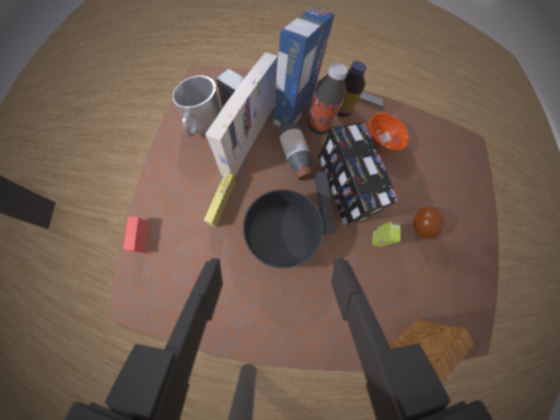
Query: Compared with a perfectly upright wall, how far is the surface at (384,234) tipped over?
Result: 1°
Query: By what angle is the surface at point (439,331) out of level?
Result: 90°
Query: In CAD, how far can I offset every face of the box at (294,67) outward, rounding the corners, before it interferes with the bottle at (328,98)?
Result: 0.017 metres
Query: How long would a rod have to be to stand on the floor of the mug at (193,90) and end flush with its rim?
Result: 0.090 metres
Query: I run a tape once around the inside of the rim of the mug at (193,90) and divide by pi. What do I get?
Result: 0.080 metres
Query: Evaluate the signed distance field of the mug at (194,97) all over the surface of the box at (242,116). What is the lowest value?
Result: 0.063 metres
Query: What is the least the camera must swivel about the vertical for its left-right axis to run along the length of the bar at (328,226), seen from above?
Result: 84°
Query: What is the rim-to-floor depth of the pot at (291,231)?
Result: 0.058 metres
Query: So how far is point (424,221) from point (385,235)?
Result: 0.095 metres
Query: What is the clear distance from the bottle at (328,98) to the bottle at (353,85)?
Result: 0.024 metres
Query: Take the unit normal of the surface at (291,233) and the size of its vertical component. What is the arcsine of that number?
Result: 90°
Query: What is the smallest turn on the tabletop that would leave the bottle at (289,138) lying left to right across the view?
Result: 73°
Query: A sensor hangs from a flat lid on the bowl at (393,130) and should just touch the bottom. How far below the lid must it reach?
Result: 0.038 metres
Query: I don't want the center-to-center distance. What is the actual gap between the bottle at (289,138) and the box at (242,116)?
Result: 0.039 metres
